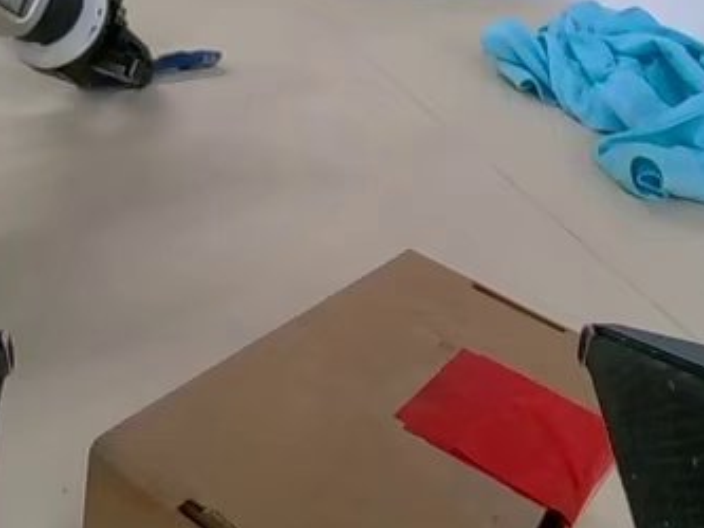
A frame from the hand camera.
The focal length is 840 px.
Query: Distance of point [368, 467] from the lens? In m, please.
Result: 0.200 m
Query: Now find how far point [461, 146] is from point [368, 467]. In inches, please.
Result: 15.1 in
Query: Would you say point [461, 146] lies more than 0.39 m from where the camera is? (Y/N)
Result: Y
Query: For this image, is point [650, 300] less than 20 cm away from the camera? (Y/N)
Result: N
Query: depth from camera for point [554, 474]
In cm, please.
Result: 21.2 cm
